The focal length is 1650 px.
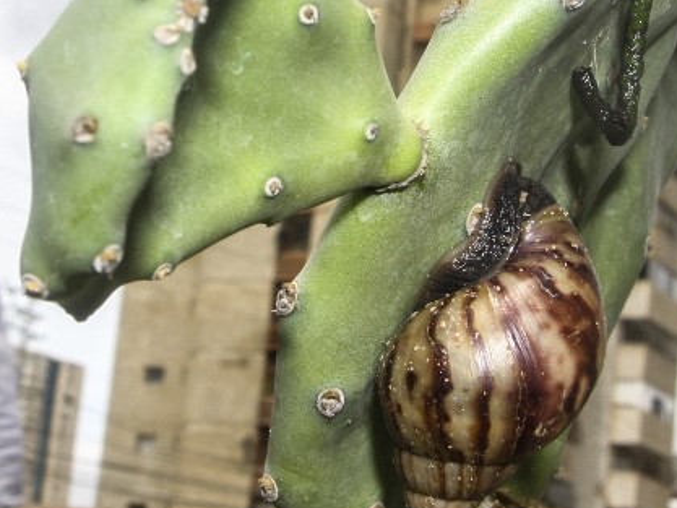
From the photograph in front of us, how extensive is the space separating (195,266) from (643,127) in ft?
139

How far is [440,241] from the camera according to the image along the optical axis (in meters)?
1.39

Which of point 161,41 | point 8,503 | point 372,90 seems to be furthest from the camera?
point 8,503

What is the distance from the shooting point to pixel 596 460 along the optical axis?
47.1m

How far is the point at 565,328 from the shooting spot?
4.16ft

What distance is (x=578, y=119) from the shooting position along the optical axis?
1.57 m

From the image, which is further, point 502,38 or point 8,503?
point 8,503

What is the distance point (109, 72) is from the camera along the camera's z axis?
1096 millimetres

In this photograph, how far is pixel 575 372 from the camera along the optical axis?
127 cm

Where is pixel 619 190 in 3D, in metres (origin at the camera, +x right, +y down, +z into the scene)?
(0.30, -0.07, 1.77)

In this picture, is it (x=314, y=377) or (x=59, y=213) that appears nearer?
(x=59, y=213)

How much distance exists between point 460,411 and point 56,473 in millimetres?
65112

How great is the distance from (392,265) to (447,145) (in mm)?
112

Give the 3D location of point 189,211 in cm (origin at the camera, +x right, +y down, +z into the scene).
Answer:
(-11, -3, 122)

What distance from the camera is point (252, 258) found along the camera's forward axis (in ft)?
142

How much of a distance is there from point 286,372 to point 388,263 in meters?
0.12

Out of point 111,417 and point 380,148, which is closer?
point 380,148

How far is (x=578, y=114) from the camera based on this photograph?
1.56 meters

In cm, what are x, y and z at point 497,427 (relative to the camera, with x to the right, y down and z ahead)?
(12, 13, 125)

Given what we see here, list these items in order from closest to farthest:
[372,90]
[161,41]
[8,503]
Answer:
[161,41]
[372,90]
[8,503]

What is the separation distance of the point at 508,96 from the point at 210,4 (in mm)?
327

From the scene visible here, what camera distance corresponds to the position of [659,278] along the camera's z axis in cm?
4967

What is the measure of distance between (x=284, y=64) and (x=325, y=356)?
0.82 ft
